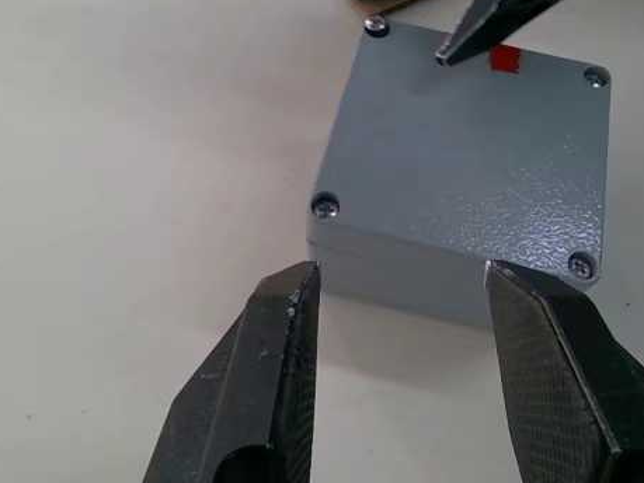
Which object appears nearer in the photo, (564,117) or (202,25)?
(564,117)

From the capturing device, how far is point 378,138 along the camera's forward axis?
146 millimetres

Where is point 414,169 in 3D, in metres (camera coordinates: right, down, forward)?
(0.024, -0.019, 0.143)

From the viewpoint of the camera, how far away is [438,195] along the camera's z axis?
5.50 inches

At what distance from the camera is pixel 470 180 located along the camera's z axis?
14.2 cm

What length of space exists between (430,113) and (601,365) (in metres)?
0.099

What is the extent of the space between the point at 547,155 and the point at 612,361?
93 mm

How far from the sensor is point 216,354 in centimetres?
7.2

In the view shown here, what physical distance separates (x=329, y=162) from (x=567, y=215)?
0.063 m

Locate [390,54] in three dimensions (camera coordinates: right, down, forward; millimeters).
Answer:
(20, -54, 156)

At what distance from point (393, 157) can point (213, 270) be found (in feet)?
0.229

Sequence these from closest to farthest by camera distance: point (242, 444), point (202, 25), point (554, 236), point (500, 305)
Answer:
point (242, 444), point (500, 305), point (554, 236), point (202, 25)

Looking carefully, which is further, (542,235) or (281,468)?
(542,235)

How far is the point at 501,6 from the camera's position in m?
0.143

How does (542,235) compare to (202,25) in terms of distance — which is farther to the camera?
(202,25)

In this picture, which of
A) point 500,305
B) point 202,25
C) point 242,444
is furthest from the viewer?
point 202,25

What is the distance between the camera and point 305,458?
7.5cm

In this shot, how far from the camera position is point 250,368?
0.067 metres

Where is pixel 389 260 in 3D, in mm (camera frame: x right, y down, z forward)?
(18, 5, 145)

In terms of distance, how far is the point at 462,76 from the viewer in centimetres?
15.4

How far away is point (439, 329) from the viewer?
0.550 feet

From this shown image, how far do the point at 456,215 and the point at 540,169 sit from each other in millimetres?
28

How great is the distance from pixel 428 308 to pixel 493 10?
0.280 feet
